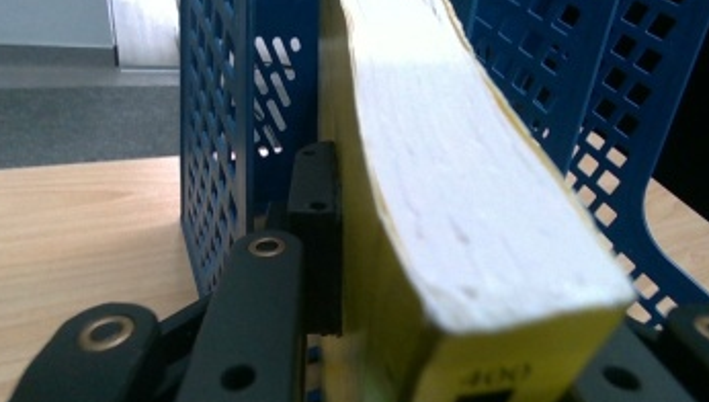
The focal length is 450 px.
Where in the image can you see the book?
(462, 210)

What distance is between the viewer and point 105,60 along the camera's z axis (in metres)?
1.395

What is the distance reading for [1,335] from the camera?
0.747 feet

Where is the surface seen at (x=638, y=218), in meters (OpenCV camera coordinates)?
(0.176, 0.011, 0.280)

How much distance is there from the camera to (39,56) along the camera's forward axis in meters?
1.303

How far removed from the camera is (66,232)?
11.01 inches

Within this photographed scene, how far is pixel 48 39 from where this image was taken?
4.227 feet

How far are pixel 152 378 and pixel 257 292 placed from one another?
1.8 cm

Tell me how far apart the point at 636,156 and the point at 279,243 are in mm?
272

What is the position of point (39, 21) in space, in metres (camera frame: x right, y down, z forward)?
(-0.920, -0.525, 1.249)

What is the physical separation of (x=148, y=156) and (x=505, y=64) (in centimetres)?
110.8

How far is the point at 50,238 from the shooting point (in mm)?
274

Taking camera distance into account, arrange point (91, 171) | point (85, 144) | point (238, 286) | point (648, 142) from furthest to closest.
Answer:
point (85, 144) → point (91, 171) → point (648, 142) → point (238, 286)

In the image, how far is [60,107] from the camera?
121.4 centimetres

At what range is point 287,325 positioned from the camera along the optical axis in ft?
0.198

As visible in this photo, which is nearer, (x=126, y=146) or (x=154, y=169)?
(x=154, y=169)

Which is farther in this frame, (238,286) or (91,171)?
(91,171)

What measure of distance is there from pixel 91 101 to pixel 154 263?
4.015 ft
